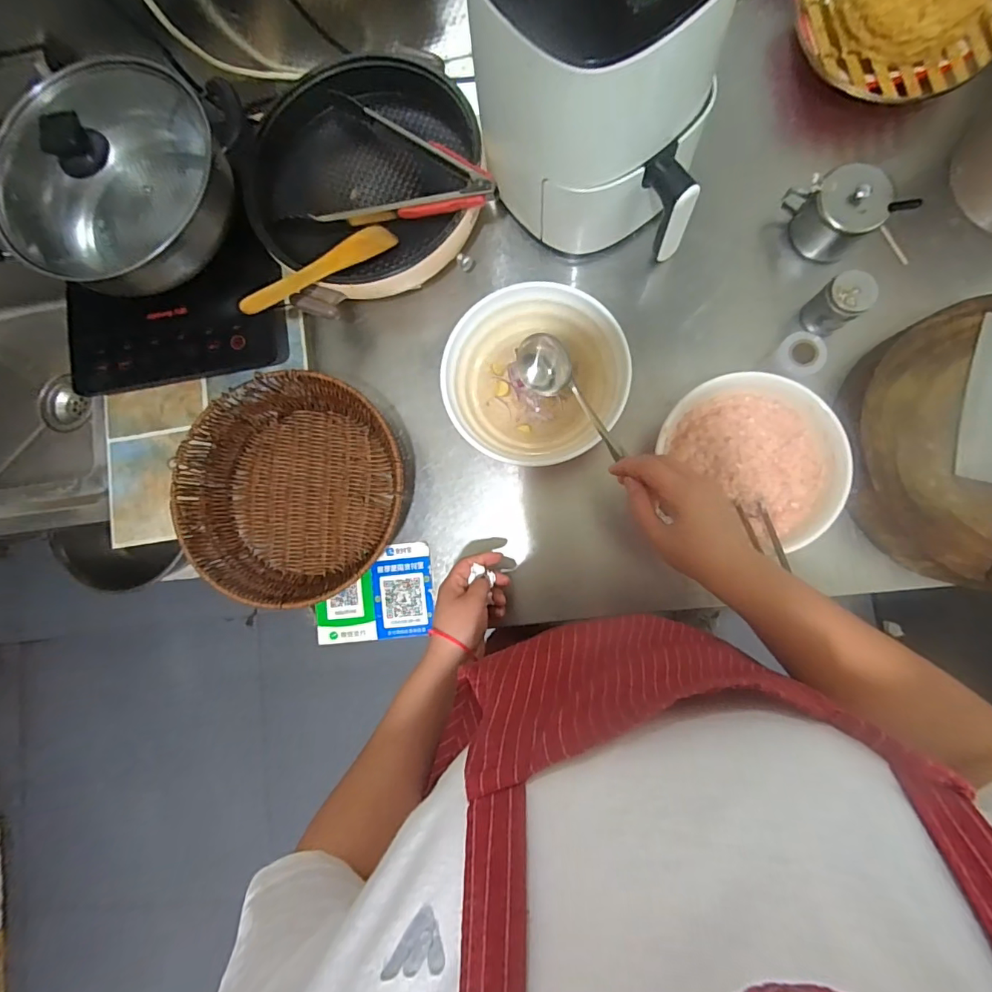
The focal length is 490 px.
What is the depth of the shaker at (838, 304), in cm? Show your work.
Edges: (801, 327), (874, 278)
Actual size ≈ 10.4 cm
Size in pixels = sqrt((874 - 801)^2 + (327 - 278)^2) = 88 px
Depth = focal length * actual size / size in pixels = 490 * 10.4 / 88 = 57.9 cm
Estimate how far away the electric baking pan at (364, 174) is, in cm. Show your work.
Edges: (239, 181), (493, 181)
Actual size ≈ 32.2 cm
Size in pixels = 493 - 239 = 254 px
Depth = focal length * actual size / size in pixels = 490 * 32.2 / 254 = 62.1 cm
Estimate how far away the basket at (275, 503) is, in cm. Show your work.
Edges: (169, 495), (408, 495)
Actual size ≈ 30.7 cm
Size in pixels = 408 - 169 = 239 px
Depth = focal length * actual size / size in pixels = 490 * 30.7 / 239 = 62.9 cm
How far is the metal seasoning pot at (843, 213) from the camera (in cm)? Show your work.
Edges: (789, 242), (889, 177)
Actual size ≈ 14.3 cm
Size in pixels = sqrt((889 - 789)^2 + (242 - 177)^2) = 119 px
Depth = focal length * actual size / size in pixels = 490 * 14.3 / 119 = 58.9 cm
